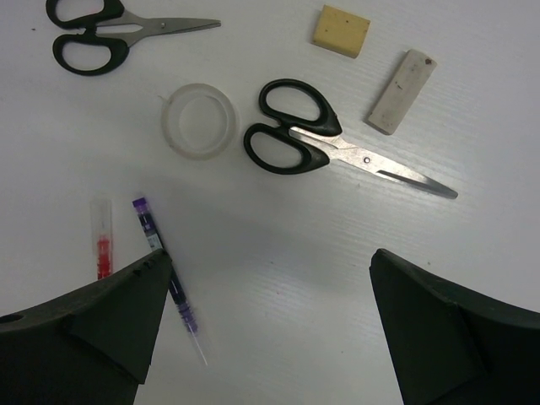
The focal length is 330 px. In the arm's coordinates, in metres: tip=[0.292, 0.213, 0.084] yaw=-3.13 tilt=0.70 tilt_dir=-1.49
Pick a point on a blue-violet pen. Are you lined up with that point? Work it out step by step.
Blue-violet pen: at (177, 292)
Where the gripper would land if lowered vertically: (278, 217)
Offset right in the image: about -0.077 m
Offset up in the image: about -0.057 m
Image right, in the arm's axes = (cos(yaw), sin(yaw)) = (cos(-3.13), sin(-3.13)) = (-1.000, -0.012)
Image up, in the arm's axes = (-sin(yaw), cos(yaw)) = (0.012, -1.000)
Move = offset right * image right + offset up * image up = -0.077 * (-1.000, -0.012) + (-0.057) * (0.012, -1.000) = (0.076, 0.058) m
New position = tip + move = (0.292, 0.213) + (0.076, 0.058) = (0.368, 0.271) m
Distance to move = sqrt(0.076^2 + 0.058^2) = 0.096 m
Lined up (within 0.02 m)? 0.096 >= 0.02, so no
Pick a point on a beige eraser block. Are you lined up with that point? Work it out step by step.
Beige eraser block: at (342, 31)
Where the gripper would land if lowered vertically: (278, 217)
Offset right in the image: about 0.042 m
Offset up in the image: about 0.125 m
Image right, in the arm's axes = (cos(yaw), sin(yaw)) = (cos(-3.13), sin(-3.13)) = (-1.000, -0.012)
Image up, in the arm's axes = (-sin(yaw), cos(yaw)) = (0.012, -1.000)
Move = offset right * image right + offset up * image up = 0.042 * (-1.000, -0.012) + 0.125 * (0.012, -1.000) = (-0.041, -0.126) m
New position = tip + move = (0.292, 0.213) + (-0.041, -0.126) = (0.251, 0.087) m
Distance to move = sqrt((-0.041)^2 + (-0.126)^2) = 0.133 m
Lined up (within 0.02 m)? 0.133 >= 0.02, so no
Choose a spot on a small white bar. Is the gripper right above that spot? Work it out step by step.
Small white bar: at (402, 80)
Where the gripper would land if lowered vertically: (278, 217)
Offset right in the image: about 0.083 m
Offset up in the image: about 0.094 m
Image right, in the arm's axes = (cos(yaw), sin(yaw)) = (cos(-3.13), sin(-3.13)) = (-1.000, -0.012)
Image up, in the arm's axes = (-sin(yaw), cos(yaw)) = (0.012, -1.000)
Move = offset right * image right + offset up * image up = 0.083 * (-1.000, -0.012) + 0.094 * (0.012, -1.000) = (-0.082, -0.095) m
New position = tip + move = (0.292, 0.213) + (-0.082, -0.095) = (0.210, 0.118) m
Distance to move = sqrt((-0.082)^2 + (-0.095)^2) = 0.125 m
Lined up (within 0.02 m)? 0.125 >= 0.02, so no
